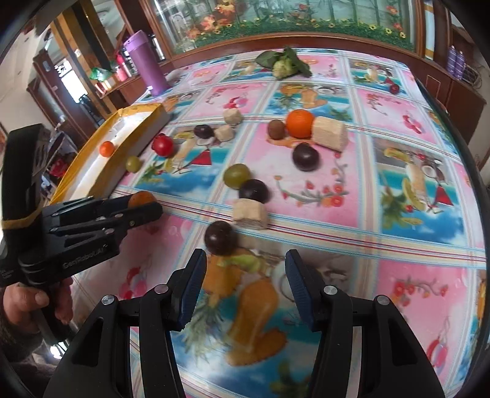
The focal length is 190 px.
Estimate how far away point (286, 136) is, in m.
0.207
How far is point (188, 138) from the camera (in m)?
0.254
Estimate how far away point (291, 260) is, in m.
0.105
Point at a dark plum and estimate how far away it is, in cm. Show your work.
Position in the image: (219, 234)
Opposite edges: (221, 220), (221, 256)
Size in the image = 256 - 220 = 36 px
Physical size ≈ 2.8 cm
Distance from the camera = focal length * physical size / size in the image = 190 * 2.8 / 36 = 14.8 cm
